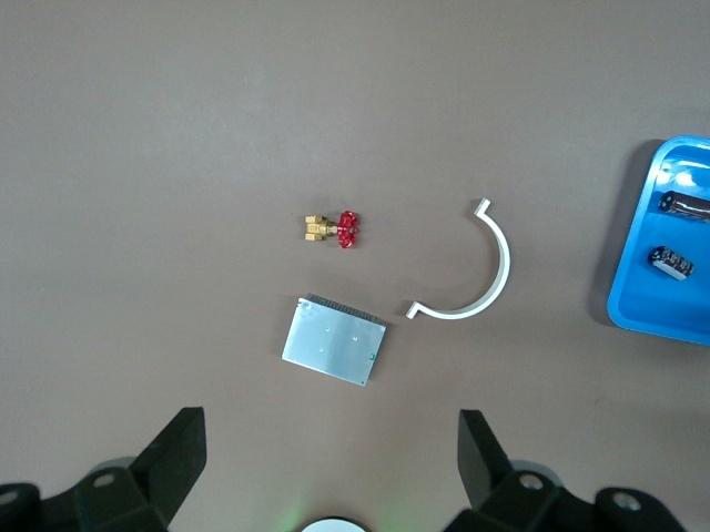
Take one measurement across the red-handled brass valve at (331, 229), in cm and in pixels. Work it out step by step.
Actual size ≈ 7.4 cm
Edge pixels: (306, 229), (358, 229)
Size in the image = 358 - 306 = 52 px
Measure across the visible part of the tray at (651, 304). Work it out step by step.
Actual size ≈ 25.1 cm
Edge pixels: (658, 150), (658, 335)
Size in the image = 335 - 150 = 185 px
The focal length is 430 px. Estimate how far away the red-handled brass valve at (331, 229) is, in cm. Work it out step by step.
Depth = focal length * actual size / size in the image = 430 * 7.4 / 52 = 61.2 cm
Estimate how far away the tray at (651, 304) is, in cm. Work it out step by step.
Depth = focal length * actual size / size in the image = 430 * 25.1 / 185 = 58.3 cm
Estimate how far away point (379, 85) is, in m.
0.587
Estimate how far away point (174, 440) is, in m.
0.126
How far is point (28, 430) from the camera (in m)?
0.730
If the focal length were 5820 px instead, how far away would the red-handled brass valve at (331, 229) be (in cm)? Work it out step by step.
Depth = focal length * actual size / size in the image = 5820 * 7.4 / 52 = 828.2 cm
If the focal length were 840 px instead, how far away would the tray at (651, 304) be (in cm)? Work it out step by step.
Depth = focal length * actual size / size in the image = 840 * 25.1 / 185 = 114.0 cm
